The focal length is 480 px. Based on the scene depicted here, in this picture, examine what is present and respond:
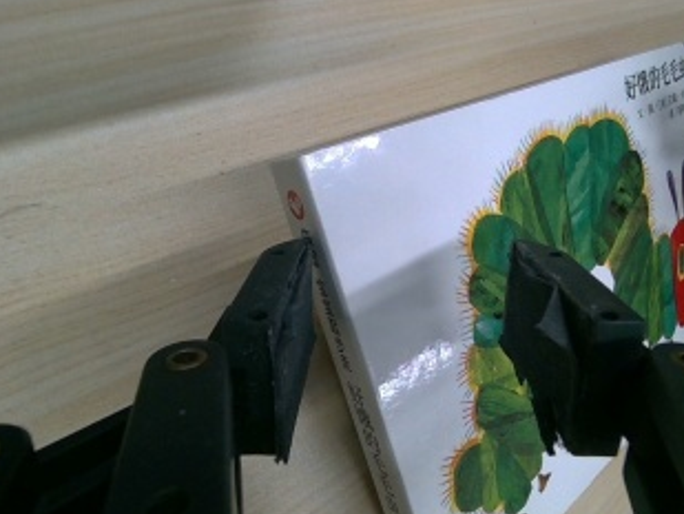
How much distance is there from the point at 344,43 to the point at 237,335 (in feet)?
0.400

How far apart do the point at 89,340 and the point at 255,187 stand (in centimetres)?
5.7

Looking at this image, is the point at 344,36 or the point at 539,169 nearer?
the point at 539,169

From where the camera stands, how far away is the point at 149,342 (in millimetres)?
119

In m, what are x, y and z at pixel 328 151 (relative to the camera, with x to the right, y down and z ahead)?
(-0.002, -0.019, 0.087)

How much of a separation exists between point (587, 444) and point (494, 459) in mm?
46

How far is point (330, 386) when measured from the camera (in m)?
0.136

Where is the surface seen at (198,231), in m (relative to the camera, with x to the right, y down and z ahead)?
(-0.038, -0.007, 0.129)

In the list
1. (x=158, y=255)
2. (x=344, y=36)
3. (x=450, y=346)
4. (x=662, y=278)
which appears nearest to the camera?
(x=450, y=346)

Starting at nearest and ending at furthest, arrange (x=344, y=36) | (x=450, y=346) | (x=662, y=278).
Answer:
1. (x=450, y=346)
2. (x=344, y=36)
3. (x=662, y=278)

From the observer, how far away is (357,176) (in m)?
0.090

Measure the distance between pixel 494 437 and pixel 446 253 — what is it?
1.89 inches

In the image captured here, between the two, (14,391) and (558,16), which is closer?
(14,391)

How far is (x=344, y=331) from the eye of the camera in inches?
3.66

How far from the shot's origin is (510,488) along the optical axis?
0.119 metres

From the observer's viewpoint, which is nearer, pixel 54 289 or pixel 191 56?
pixel 54 289

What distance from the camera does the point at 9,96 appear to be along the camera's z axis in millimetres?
116

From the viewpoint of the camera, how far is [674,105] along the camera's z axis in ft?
0.588

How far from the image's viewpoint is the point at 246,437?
74mm

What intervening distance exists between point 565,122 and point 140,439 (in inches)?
5.52

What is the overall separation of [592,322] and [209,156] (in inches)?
4.13

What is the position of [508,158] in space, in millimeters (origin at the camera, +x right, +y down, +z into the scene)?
(41, -24, 116)

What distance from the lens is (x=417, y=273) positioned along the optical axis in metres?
0.096
